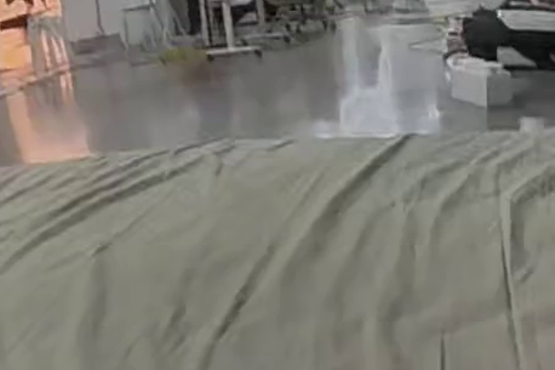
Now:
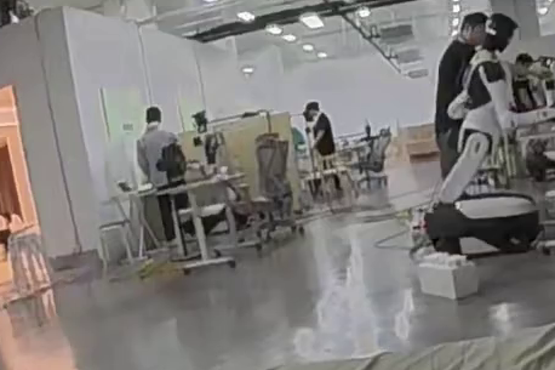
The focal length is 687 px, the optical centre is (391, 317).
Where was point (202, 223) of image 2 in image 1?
[231, 12]
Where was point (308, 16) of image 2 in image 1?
out of view
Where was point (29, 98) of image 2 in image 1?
out of view
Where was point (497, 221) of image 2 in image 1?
[537, 35]
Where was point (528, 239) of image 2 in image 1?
out of view
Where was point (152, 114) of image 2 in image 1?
out of view
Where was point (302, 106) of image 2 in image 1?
out of view
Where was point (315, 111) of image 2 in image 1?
out of view
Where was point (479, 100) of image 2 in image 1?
out of view
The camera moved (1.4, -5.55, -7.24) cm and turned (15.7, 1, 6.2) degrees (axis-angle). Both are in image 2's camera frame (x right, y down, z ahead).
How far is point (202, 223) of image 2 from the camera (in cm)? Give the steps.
Same point in image 1: (231, 12)
Lens distortion: too large to triangulate
Estimated depth ≈ 609.9 cm
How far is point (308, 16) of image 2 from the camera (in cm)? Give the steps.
Same point in image 1: out of view, so can't triangulate
Estimated depth ≈ 715.8 cm
